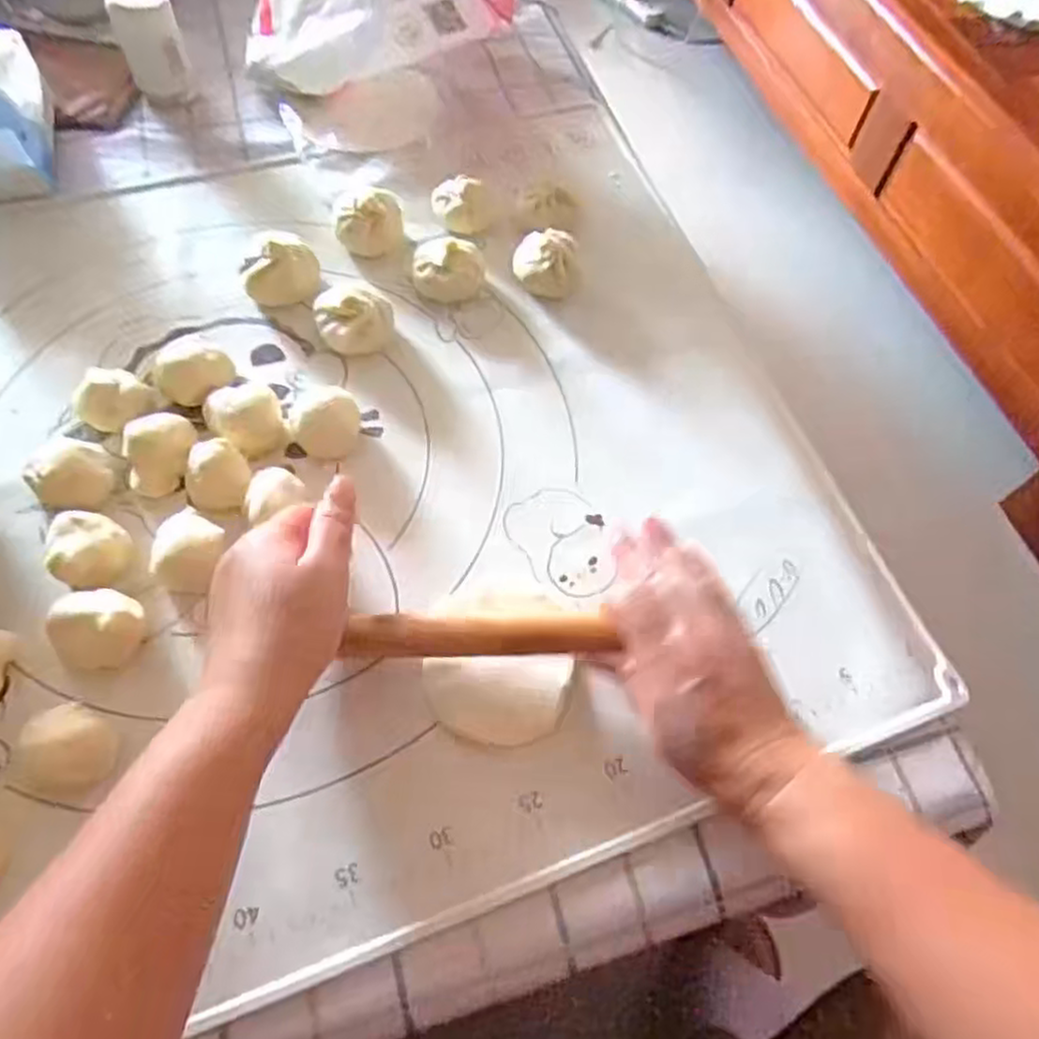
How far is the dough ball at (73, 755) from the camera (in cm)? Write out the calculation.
Opposite edges: (15, 749), (118, 749)
Actual span ≈ 5.3 cm
Span in pixels = 118 − 15 = 103 px
Focal length ≈ 730 px
Distance = focal length × actual span / span in pixels = 730 × 5.3 / 103 = 37.6 cm
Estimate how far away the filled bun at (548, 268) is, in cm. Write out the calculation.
Opposite edges: (549, 227), (548, 300)
Actual span ≈ 5.6 cm
Span in pixels = √((549 − 548)² + (300 − 227)²) = 73 px
Distance = focal length × actual span / span in pixels = 730 × 5.6 / 73 = 56.0 cm
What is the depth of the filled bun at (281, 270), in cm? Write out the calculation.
Opposite edges: (240, 270), (320, 270)
Actual span ≈ 6.0 cm
Span in pixels = 320 − 240 = 80 px
Distance = focal length × actual span / span in pixels = 730 × 6.0 / 80 = 54.8 cm
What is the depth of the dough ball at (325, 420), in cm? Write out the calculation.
Opposite edges: (325, 386), (325, 462)
Actual span ≈ 5.0 cm
Span in pixels = 462 − 386 = 76 px
Distance = focal length × actual span / span in pixels = 730 × 5.0 / 76 = 48.0 cm
